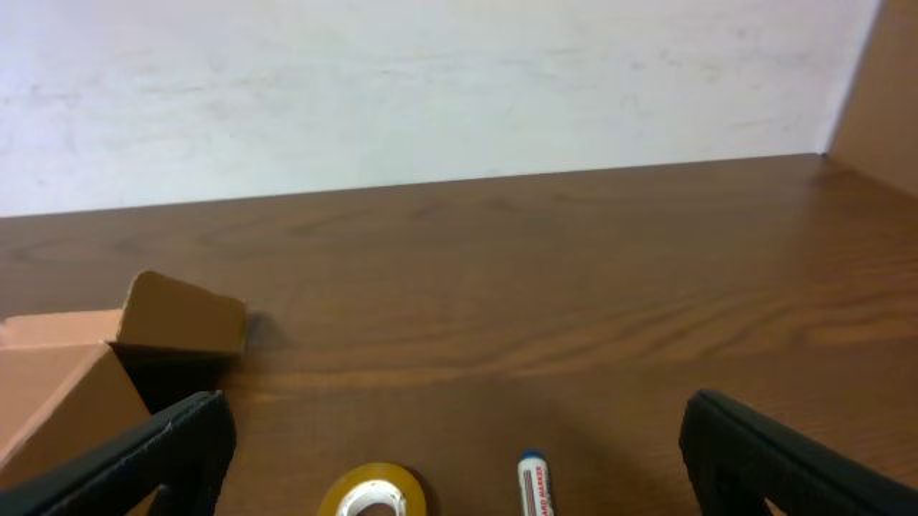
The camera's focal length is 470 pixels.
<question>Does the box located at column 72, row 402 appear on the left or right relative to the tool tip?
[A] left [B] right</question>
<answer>A</answer>
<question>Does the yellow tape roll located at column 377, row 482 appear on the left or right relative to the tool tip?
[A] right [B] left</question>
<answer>B</answer>
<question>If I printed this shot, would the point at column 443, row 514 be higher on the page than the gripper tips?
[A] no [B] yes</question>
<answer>A</answer>
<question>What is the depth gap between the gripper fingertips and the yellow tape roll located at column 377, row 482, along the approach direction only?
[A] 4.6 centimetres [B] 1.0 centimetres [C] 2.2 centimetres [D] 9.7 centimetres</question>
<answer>D</answer>
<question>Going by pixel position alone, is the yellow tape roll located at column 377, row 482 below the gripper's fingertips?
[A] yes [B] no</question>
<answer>A</answer>
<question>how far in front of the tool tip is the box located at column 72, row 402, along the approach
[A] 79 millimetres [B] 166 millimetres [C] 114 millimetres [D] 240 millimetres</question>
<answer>A</answer>
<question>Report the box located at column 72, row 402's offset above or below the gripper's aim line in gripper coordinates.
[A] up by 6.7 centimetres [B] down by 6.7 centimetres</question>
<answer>B</answer>
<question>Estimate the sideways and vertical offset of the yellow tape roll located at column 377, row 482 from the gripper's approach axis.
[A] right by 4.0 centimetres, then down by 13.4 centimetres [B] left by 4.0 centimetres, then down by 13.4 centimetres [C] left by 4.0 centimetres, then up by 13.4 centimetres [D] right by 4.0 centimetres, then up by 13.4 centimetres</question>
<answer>B</answer>
